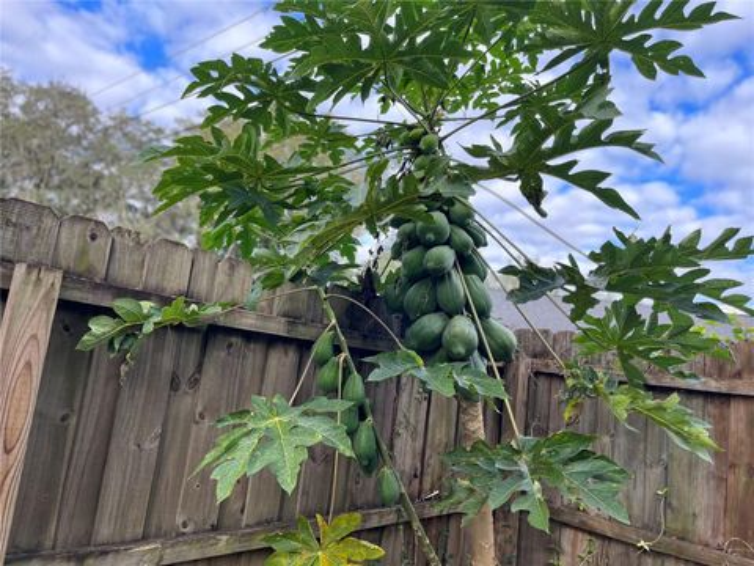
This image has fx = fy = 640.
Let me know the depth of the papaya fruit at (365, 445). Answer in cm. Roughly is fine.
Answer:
263
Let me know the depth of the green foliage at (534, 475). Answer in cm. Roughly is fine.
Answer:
231
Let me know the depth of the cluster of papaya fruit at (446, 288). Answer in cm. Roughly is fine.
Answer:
267
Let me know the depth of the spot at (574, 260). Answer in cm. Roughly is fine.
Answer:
262
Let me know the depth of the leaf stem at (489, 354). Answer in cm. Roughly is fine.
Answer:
263
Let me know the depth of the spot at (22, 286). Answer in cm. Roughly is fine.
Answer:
226
